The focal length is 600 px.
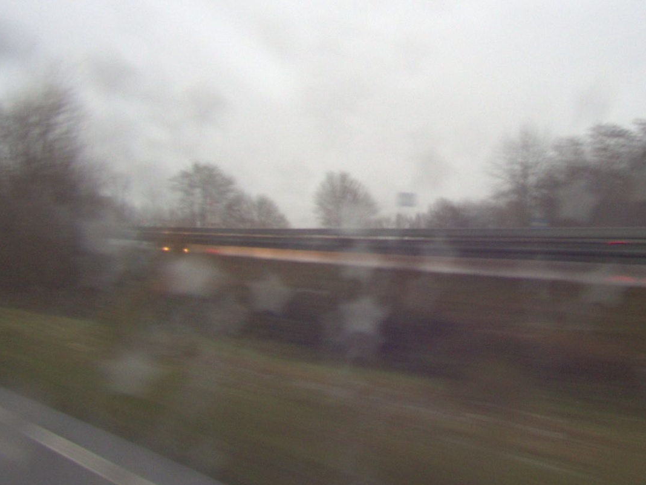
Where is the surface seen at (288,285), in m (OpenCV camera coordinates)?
(-0.68, 0.88, 12.86)

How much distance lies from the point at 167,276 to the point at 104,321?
3307mm

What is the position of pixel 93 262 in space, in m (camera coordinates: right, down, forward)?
(-6.29, 0.53, 17.69)

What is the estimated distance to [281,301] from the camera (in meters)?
12.0

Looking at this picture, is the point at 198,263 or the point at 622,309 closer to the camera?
the point at 622,309

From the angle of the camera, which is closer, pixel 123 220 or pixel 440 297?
pixel 440 297

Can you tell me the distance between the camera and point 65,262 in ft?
68.9

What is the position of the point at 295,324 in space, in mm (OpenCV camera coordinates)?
(-453, 1399, 10694)

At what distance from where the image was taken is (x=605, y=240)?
8.63 metres

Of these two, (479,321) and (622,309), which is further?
(479,321)

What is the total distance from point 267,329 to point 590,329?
5.81m

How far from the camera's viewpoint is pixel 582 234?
863 cm

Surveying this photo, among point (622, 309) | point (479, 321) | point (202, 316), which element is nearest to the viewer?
point (622, 309)

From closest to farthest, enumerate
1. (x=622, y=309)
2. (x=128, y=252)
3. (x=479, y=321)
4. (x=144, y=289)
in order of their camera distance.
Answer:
(x=622, y=309) → (x=479, y=321) → (x=144, y=289) → (x=128, y=252)

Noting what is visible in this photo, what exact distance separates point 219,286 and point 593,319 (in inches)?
352

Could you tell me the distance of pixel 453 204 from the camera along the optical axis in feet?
196

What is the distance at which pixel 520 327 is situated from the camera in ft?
26.6

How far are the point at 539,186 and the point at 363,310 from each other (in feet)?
79.8

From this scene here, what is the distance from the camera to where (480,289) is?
31.2 ft

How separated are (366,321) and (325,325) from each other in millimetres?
715

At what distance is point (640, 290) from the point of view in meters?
7.77

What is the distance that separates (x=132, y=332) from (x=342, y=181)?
58799 mm

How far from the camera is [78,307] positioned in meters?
16.6
